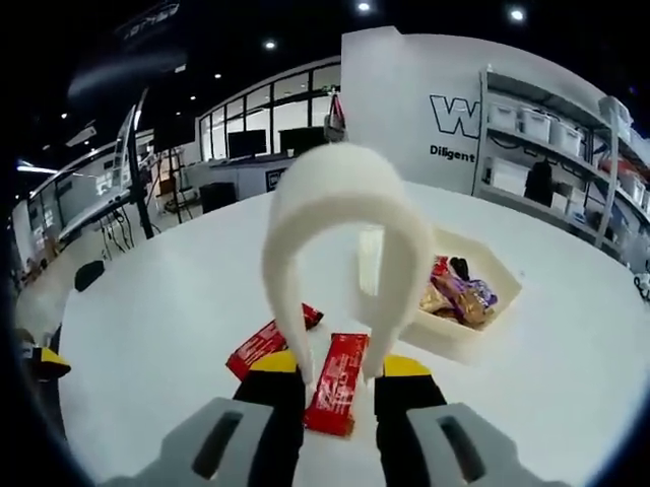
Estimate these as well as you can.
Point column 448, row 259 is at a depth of 0.28m.
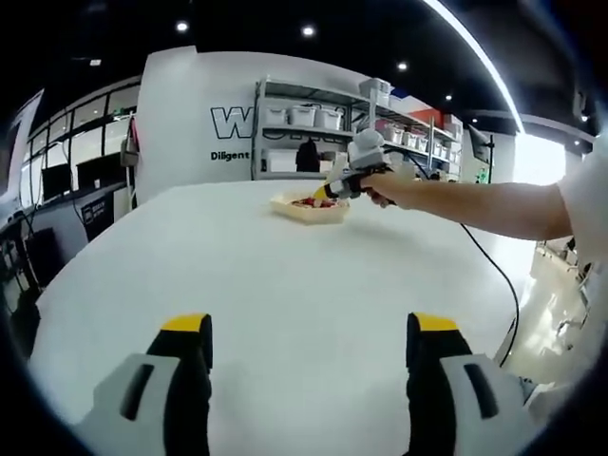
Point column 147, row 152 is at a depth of 1.78m.
